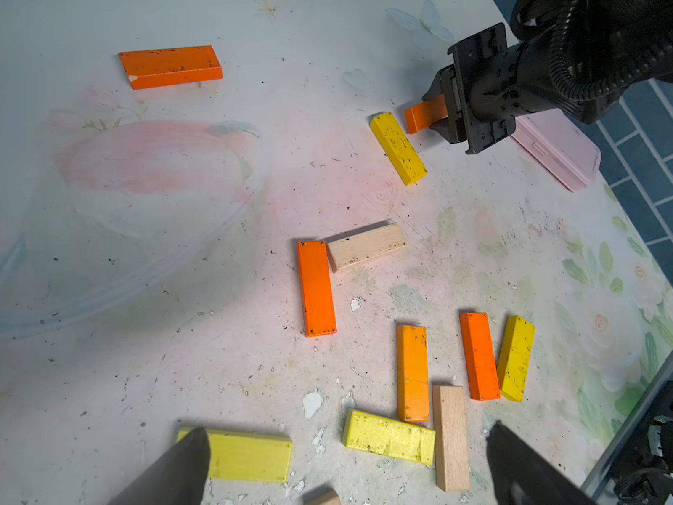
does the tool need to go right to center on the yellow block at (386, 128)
Yes
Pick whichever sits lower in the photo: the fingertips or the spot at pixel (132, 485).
The spot at pixel (132, 485)
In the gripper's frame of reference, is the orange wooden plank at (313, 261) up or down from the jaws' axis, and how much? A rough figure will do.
Down 4 centimeters
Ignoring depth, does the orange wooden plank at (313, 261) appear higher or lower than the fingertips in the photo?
Higher
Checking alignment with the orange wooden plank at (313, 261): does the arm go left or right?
Left
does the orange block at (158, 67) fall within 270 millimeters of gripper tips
No
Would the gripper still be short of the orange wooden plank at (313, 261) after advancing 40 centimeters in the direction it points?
No
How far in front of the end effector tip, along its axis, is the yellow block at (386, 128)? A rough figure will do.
32 centimeters
